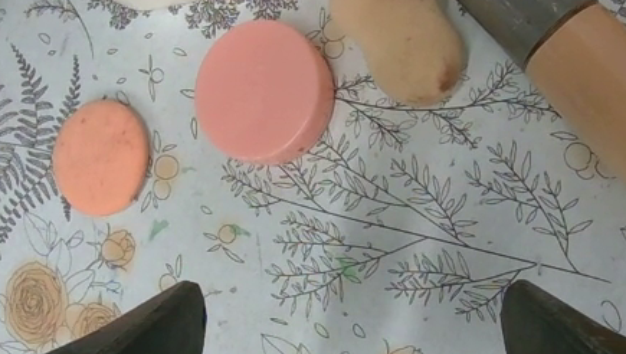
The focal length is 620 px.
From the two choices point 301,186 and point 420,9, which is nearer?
point 420,9

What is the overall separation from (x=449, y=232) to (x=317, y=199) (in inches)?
2.14

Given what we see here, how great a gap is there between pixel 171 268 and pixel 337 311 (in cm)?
7.9

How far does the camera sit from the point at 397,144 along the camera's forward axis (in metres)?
0.234

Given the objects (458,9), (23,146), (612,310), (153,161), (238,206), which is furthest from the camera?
(23,146)

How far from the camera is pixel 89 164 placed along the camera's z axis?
0.941 ft

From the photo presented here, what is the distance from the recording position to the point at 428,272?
0.735 feet

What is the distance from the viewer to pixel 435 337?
220 mm

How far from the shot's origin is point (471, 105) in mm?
224

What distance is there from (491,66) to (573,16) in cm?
4.1

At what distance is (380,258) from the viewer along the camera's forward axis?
23.2 cm

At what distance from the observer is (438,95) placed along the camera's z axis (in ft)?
0.695

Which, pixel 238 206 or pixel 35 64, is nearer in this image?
pixel 238 206

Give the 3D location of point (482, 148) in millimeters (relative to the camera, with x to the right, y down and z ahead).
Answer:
(61, -10, 220)

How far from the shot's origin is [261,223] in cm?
25.5

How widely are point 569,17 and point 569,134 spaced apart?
0.042 m

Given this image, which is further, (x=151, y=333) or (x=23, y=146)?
(x=23, y=146)

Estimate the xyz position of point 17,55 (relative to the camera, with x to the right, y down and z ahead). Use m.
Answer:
(-0.146, -0.060, 0.324)

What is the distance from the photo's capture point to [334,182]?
24.3 centimetres

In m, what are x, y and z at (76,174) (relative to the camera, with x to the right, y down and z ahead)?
(-0.106, 0.000, 0.290)

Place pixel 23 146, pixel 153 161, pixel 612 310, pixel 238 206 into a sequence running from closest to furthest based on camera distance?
pixel 612 310, pixel 238 206, pixel 153 161, pixel 23 146

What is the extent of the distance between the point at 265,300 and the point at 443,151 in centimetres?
9.3

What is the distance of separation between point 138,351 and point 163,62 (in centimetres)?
19.8
